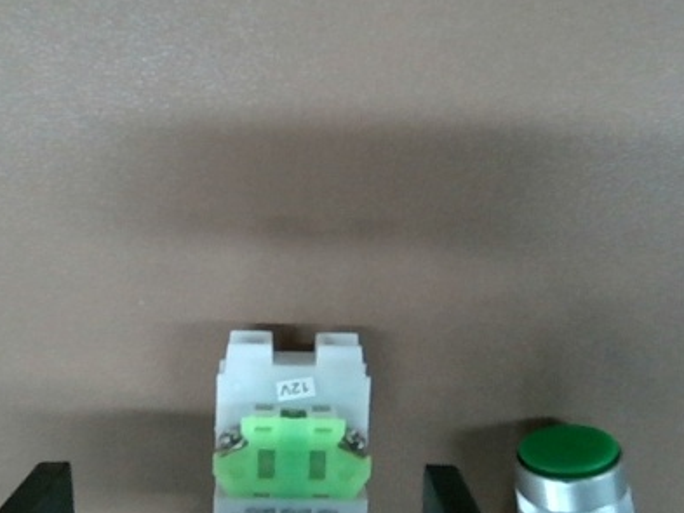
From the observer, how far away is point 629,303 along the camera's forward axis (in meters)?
0.187

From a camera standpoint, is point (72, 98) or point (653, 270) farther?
point (653, 270)

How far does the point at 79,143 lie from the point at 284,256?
0.060m

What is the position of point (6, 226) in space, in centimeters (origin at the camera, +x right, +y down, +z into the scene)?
(-8.7, -0.8, 16.9)

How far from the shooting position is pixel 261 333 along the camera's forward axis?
6.95 inches

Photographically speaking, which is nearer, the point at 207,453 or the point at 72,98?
the point at 72,98

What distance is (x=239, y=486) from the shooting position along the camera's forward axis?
158mm

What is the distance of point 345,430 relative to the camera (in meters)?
0.162

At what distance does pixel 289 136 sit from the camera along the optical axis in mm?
171

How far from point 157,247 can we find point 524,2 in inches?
4.38

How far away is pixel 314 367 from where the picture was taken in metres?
0.165

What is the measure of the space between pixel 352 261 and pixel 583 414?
7.8 cm

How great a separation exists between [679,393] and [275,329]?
11.3 cm

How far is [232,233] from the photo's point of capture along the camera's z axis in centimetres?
17.4

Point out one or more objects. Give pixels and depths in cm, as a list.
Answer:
- red button (288, 499): 16.0 cm

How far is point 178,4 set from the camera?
16.3cm

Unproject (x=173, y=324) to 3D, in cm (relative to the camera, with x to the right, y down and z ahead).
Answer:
(-4.5, 1.8, 17.7)
